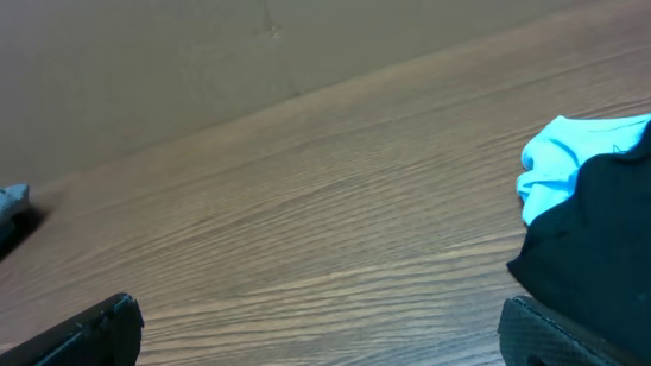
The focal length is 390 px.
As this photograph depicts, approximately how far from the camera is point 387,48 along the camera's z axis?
584mm

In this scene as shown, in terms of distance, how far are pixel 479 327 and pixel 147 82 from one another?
22.84 inches

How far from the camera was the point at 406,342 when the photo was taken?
25.4cm

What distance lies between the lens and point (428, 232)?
1.042 ft

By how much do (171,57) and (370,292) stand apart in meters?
0.48

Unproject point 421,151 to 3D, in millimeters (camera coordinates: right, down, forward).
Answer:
(100, -33, 404)

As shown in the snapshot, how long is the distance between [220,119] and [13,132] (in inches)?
14.36

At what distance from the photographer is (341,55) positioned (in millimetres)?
588

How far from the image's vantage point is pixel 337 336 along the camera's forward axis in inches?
10.75

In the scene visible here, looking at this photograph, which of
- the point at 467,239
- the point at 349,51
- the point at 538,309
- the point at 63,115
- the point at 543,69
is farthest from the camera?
the point at 63,115

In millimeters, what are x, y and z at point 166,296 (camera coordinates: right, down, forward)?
(-151, 108, 365)

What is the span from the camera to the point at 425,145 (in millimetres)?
408

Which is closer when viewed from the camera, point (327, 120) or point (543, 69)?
point (543, 69)

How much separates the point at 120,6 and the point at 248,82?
20.6cm

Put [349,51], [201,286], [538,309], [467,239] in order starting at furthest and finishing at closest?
1. [349,51]
2. [201,286]
3. [467,239]
4. [538,309]

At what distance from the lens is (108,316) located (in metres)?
0.08

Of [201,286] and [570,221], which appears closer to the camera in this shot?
[570,221]

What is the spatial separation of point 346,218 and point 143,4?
0.43 m

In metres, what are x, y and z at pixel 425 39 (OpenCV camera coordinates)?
(0.151, -0.216, 0.577)

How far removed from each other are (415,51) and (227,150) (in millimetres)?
321

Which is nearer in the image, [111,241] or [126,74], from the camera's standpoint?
[111,241]

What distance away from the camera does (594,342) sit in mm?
68

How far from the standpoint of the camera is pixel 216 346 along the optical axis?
30.2 centimetres
